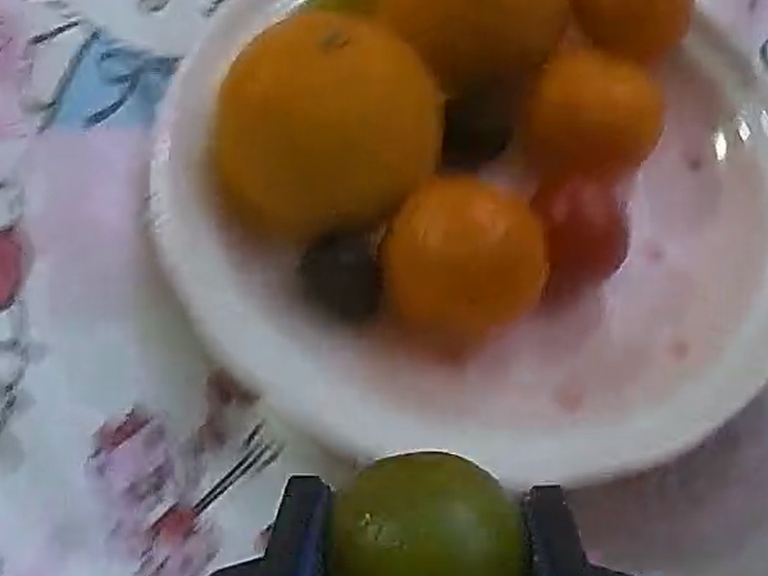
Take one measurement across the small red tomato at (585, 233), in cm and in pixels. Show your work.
Actual size ≈ 3.0 cm
Edge pixels: (582, 182), (589, 288)
Size in the image = √((589 − 582)² + (288 − 182)²) = 106 px
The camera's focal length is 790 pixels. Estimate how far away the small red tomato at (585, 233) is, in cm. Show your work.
Depth = focal length × actual size ÷ size in the image = 790 × 3.0 ÷ 106 = 22.4 cm
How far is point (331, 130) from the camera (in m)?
0.192
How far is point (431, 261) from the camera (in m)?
0.194
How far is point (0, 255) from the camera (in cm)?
19.9
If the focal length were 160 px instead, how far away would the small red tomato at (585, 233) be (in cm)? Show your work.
Depth = focal length × actual size ÷ size in the image = 160 × 3.0 ÷ 106 = 4.5 cm
